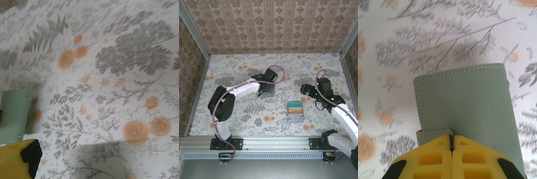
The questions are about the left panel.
> How far must you still advance to be level with the holder at <12, 115>?
0.162 m
> lateral delta fingertips to the holder at <12, 115>
0.189 m to the left
